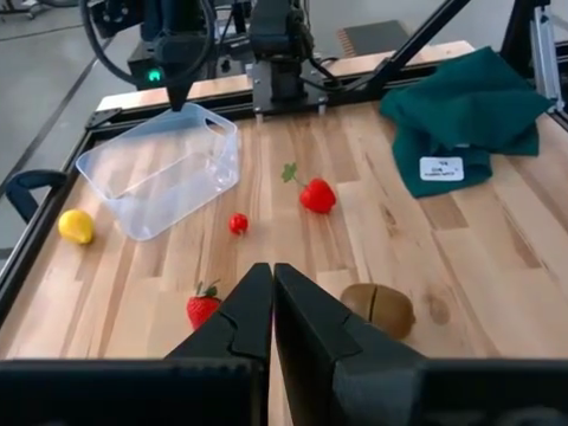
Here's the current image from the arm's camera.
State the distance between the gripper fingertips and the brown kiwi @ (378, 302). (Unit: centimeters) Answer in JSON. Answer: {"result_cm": 25.8}
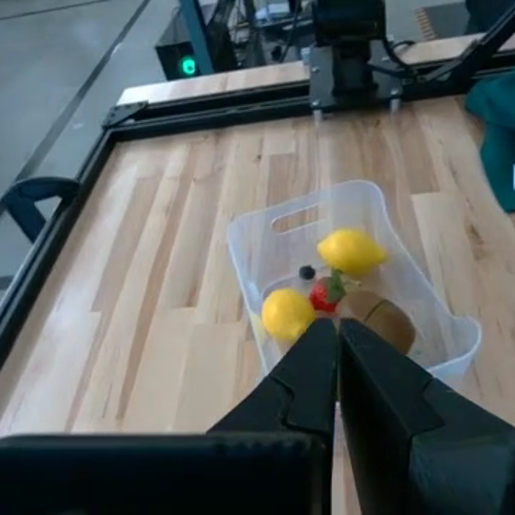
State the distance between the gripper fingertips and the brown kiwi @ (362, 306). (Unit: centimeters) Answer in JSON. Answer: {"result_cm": 24.1}
